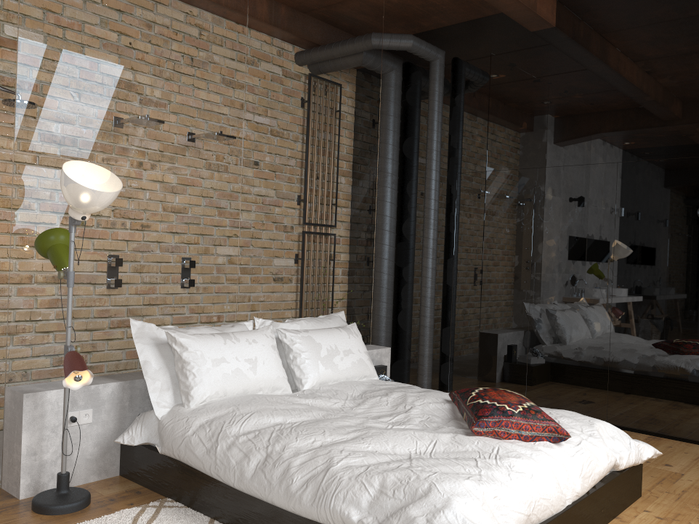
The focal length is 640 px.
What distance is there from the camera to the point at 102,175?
9.88ft

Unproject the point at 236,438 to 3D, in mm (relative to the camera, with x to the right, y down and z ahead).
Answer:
(-504, 790, 2874)

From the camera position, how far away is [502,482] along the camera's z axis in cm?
240

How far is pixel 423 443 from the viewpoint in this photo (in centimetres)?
279

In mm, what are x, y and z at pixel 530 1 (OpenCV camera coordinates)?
(1366, -1976, 4878)

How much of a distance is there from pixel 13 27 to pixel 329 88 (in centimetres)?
211

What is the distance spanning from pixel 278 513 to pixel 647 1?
4433mm

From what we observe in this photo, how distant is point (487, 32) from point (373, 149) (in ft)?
5.09

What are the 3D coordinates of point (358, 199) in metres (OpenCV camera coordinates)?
(0.07, -0.50, 5.09)

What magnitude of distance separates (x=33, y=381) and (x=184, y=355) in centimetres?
76

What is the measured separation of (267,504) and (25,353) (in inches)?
58.8

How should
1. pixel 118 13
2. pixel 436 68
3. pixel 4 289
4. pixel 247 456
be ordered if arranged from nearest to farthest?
pixel 247 456 < pixel 118 13 < pixel 4 289 < pixel 436 68

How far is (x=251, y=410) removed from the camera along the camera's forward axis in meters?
3.16

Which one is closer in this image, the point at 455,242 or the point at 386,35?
the point at 386,35

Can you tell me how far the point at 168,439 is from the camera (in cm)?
307

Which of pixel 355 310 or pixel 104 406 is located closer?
pixel 104 406

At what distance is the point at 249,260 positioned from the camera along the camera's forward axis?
427 cm

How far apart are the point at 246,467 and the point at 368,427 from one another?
0.61 metres

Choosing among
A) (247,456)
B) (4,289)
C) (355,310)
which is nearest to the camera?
(247,456)

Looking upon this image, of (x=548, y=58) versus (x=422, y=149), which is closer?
(x=548, y=58)

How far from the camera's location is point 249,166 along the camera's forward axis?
13.9 ft

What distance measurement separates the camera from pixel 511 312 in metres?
5.42

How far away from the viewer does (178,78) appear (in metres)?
3.82
